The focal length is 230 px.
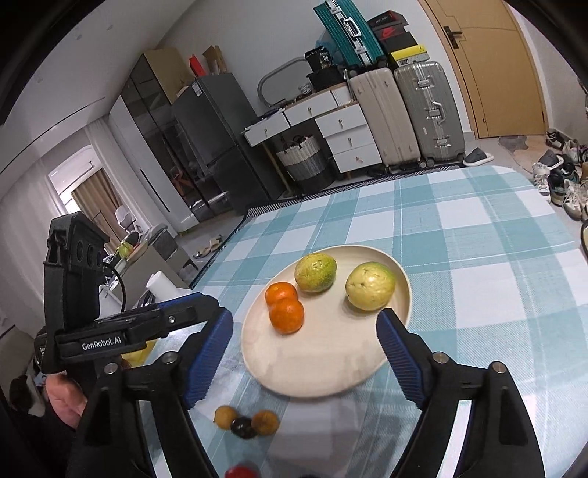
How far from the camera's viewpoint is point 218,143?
1.695 m

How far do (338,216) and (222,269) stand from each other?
0.245m

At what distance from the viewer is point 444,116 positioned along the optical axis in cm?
104.0

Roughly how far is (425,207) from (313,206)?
22.6 centimetres

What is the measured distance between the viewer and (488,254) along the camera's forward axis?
19.0cm

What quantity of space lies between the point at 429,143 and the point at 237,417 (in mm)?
1672

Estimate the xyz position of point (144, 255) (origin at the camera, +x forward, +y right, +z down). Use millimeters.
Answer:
(971, -844, 8)

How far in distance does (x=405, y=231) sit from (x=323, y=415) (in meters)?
0.240

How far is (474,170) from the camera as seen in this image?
30.9 cm

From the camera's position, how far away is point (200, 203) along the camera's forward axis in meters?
2.524

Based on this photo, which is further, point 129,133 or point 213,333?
point 129,133

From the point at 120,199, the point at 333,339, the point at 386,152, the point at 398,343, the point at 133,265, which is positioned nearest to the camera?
the point at 398,343

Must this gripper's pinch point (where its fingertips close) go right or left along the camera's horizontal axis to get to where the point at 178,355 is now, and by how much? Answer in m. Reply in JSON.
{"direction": "left", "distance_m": 0.049}

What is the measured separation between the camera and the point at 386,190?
15.18 inches

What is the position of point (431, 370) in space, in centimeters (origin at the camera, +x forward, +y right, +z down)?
(6.5, 4.6, 4.2)

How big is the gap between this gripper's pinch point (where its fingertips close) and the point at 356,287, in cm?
7.8

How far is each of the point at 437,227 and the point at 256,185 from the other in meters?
1.818

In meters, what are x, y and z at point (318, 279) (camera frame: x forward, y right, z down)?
(0.242, 0.015, 0.028)

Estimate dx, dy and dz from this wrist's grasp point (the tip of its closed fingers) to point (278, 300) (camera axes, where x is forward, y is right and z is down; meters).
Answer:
(0.110, -0.030, 0.013)

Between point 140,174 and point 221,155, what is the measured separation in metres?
1.618

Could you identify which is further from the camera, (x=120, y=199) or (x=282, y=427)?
(x=120, y=199)

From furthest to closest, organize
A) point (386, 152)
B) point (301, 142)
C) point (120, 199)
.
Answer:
point (120, 199), point (301, 142), point (386, 152)

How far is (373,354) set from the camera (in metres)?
0.175

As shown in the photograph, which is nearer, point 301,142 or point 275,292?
point 275,292

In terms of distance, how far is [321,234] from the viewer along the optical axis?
367 millimetres

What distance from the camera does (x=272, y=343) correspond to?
0.762 feet

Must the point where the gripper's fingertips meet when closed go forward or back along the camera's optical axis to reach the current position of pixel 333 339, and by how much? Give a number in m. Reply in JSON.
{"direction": "forward", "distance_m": 0.078}
